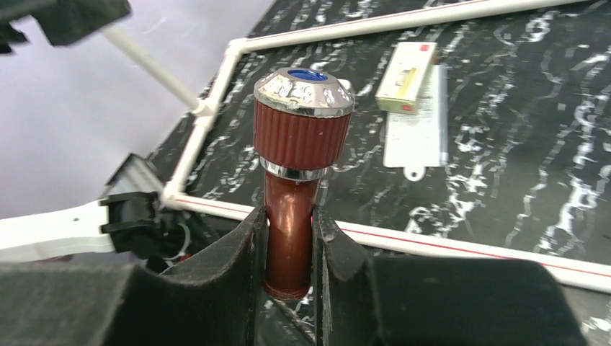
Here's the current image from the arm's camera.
which one is more distant the spot at pixel x=496, y=56 or the spot at pixel x=504, y=279
Tell me briefly.
Looks like the spot at pixel x=496, y=56.
Could you estimate how far the spot at pixel x=571, y=64 is from the camera? Tell me briefly.
Approximately 39.7 cm.
Report the depth value at the spot at pixel x=139, y=215. Answer in a sentence.
The camera is 45.1 cm from the spot at pixel x=139, y=215.
Tell me if the spot at pixel x=586, y=277 is farther away than the spot at pixel x=190, y=171.
Nope.
Camera-to-spot at pixel x=157, y=295 range? Answer in a sentence.
The spot at pixel x=157, y=295 sits about 4.3 cm away.
